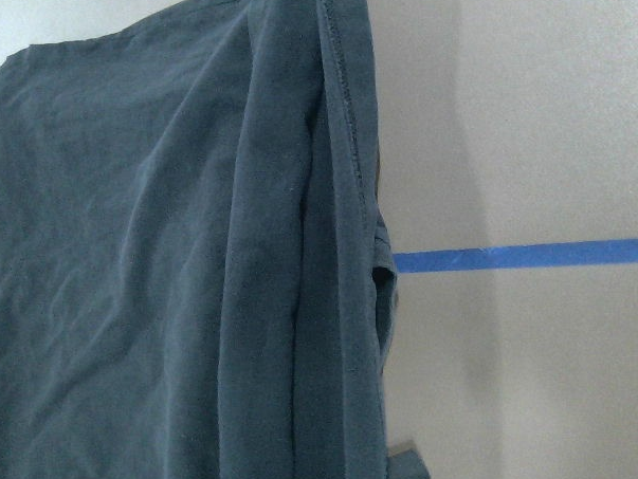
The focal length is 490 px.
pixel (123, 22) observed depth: 36 centimeters
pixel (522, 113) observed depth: 22 centimeters
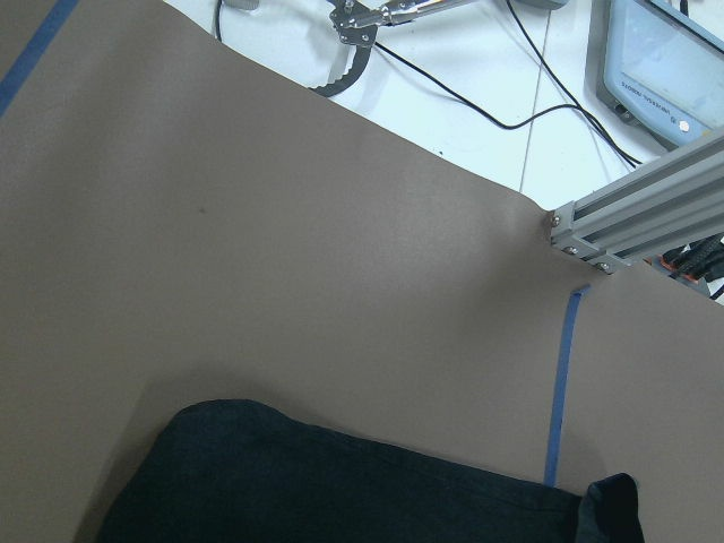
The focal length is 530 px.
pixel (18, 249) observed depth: 27 centimeters
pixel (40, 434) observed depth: 25 centimeters
